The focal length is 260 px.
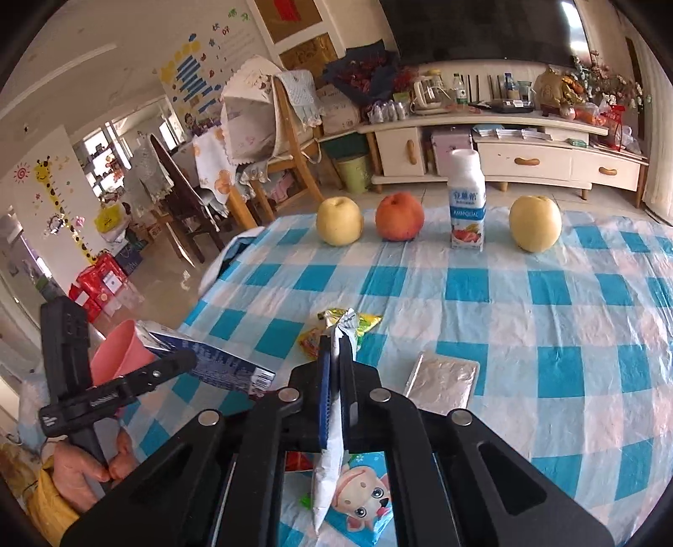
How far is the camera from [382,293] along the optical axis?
1.097ft

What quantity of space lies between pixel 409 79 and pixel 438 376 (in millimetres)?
1565

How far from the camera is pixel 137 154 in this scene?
1.008m

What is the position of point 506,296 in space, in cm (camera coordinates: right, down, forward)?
(20.0, 2.1, 26.1)

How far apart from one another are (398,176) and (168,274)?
1.981 meters

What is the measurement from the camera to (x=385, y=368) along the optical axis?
0.254 m

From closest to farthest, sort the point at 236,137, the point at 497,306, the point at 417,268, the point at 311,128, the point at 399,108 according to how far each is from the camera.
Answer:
1. the point at 497,306
2. the point at 417,268
3. the point at 399,108
4. the point at 236,137
5. the point at 311,128

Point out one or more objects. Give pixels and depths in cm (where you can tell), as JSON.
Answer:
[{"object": "flat white foil sachet", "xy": [330, 459]}, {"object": "pink bin", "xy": [120, 351]}, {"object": "silver foil packet", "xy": [442, 379], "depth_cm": 21.6}, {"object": "blue-and-white table", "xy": [547, 320], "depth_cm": 21.6}, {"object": "yellow crisp bag", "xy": [320, 337]}, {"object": "yoghurt bottle", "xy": [467, 202], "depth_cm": 28.1}]

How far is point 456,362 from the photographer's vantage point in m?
0.225

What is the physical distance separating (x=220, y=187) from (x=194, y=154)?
0.258m

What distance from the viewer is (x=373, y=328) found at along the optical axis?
11.67 inches

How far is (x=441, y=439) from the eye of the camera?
0.065 m

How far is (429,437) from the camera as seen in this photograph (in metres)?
0.067

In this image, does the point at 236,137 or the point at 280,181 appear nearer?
the point at 236,137

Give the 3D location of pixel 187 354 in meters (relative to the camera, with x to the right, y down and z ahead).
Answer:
(-0.128, 0.064, 0.187)

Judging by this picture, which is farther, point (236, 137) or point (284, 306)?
point (236, 137)

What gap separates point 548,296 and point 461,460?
285 mm

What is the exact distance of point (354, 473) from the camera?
0.164m
